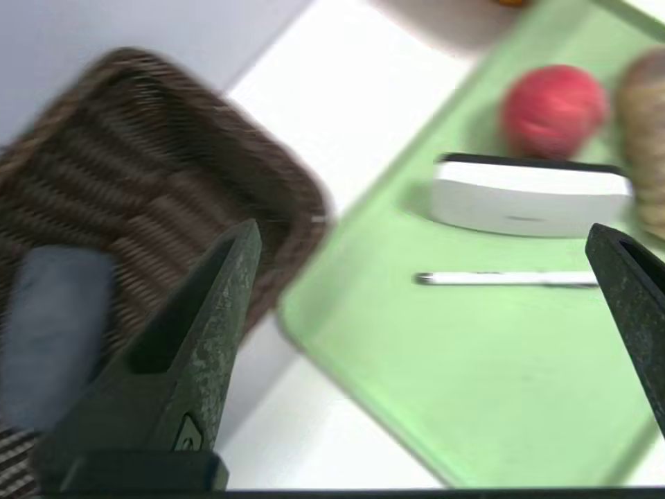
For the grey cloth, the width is 6.4 centimeters.
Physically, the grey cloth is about 12.2 centimeters in length.
